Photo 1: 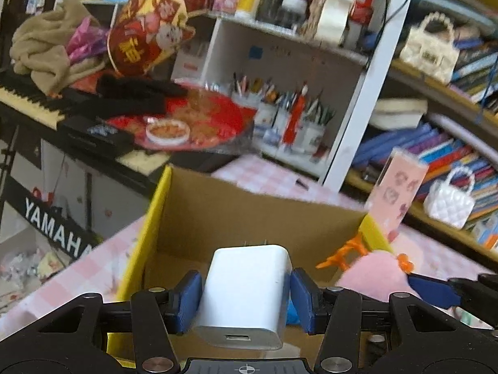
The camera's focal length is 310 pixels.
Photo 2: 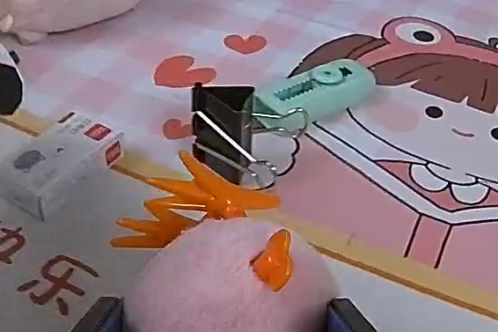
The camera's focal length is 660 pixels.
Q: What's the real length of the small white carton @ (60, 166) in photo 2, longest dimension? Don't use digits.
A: Six centimetres
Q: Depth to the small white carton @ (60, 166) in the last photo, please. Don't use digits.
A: Twenty-eight centimetres
